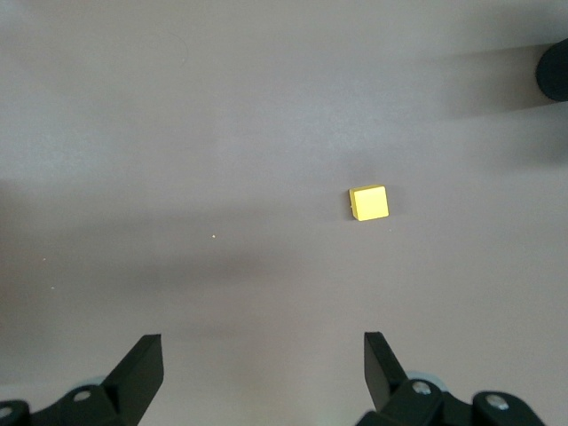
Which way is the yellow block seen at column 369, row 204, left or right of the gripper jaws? right
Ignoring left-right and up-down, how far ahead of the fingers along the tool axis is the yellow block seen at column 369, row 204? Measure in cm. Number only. 39.3
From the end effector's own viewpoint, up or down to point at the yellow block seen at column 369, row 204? up
